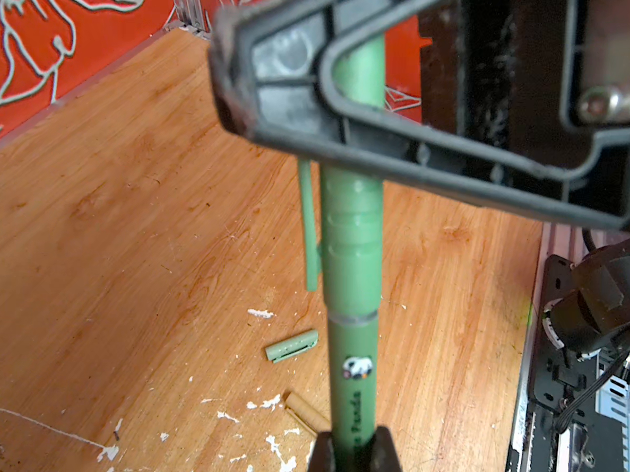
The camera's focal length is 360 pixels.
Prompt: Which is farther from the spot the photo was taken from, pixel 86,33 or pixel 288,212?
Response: pixel 86,33

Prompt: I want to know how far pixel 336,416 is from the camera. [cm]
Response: 8.7

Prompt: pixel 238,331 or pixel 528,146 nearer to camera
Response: pixel 528,146

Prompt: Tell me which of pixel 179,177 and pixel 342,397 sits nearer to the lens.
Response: pixel 342,397

